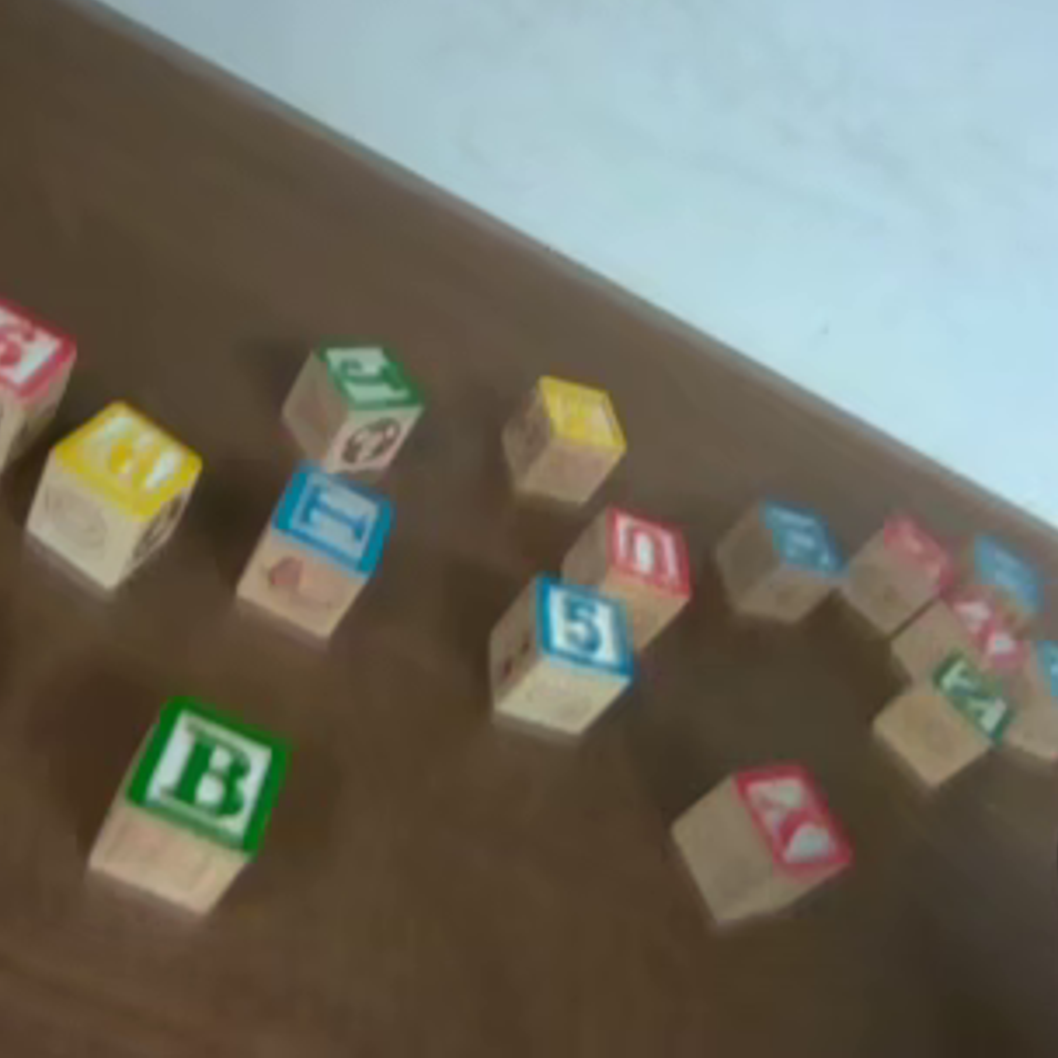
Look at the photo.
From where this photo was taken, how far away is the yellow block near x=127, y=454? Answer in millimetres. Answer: I'd say 299 mm.
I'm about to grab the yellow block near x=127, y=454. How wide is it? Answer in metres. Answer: About 0.030 m, judging by the image.
